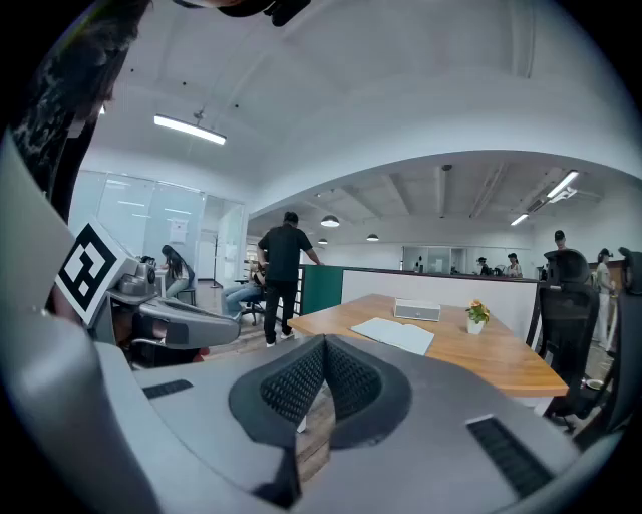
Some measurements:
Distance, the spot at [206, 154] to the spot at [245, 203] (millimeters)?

1524

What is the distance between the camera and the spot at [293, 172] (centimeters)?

258.2

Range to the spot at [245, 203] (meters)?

3.411

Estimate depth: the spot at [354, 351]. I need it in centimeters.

7.7

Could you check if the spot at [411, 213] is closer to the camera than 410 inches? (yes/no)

Yes

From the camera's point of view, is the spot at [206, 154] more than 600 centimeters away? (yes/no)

No

